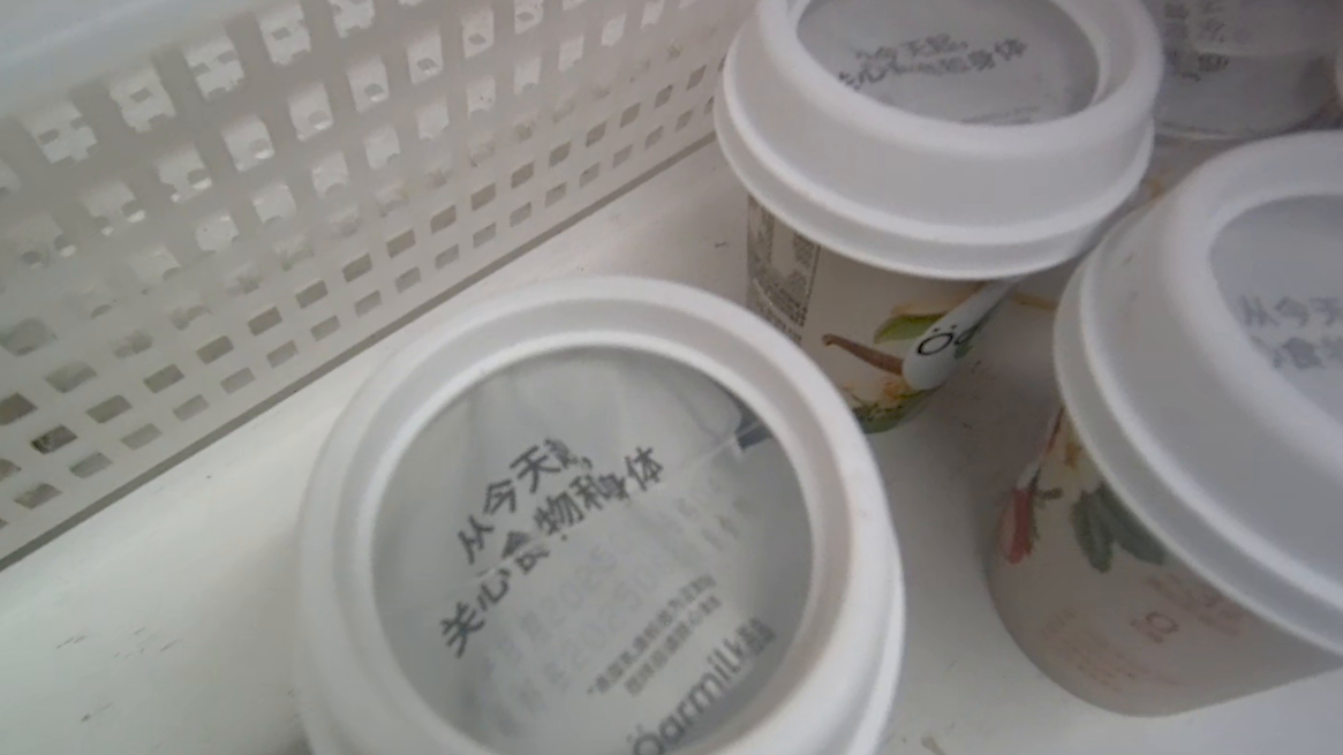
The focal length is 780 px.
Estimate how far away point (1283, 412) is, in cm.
8.5
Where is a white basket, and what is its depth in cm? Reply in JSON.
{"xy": [223, 152], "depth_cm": 12.0}
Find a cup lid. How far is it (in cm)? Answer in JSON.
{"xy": [944, 61], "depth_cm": 13.8}
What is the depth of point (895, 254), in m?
0.12
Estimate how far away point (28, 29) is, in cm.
8.7
